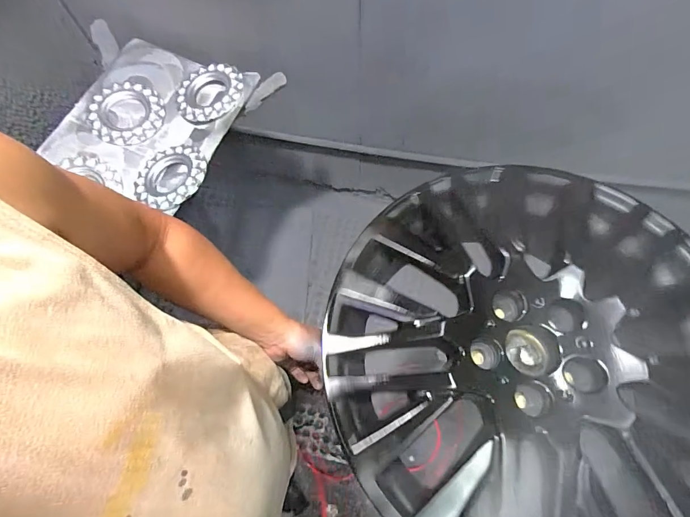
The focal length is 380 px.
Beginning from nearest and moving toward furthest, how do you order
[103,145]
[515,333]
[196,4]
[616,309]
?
[616,309] < [515,333] < [103,145] < [196,4]

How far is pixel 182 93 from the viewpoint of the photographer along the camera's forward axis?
3.022ft

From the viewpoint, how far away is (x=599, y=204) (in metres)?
0.513

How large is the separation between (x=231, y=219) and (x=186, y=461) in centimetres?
147.5

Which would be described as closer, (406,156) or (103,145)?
(103,145)

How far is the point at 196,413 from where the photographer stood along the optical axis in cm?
28.9

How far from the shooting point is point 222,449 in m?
0.315

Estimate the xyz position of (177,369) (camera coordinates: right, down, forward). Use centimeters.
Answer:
(-11.9, 7.9, 27.0)

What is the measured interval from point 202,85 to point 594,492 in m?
1.035

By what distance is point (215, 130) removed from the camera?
2.793 feet

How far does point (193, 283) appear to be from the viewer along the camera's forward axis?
476mm

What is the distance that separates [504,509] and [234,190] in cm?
151.4

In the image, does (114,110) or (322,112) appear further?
(322,112)

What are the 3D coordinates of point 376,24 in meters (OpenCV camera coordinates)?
(0.072, -0.537, 0.875)

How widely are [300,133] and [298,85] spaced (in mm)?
190

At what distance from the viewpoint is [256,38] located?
3.562ft

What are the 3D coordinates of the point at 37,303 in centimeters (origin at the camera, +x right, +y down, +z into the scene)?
(-16.1, 2.3, 20.0)

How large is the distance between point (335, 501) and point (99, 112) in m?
1.290

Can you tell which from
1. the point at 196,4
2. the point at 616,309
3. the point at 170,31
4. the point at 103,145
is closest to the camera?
the point at 616,309

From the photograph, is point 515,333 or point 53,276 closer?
point 53,276

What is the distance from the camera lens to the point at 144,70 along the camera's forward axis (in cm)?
93.9

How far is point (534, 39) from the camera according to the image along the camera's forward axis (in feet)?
2.681

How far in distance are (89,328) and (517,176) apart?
516mm
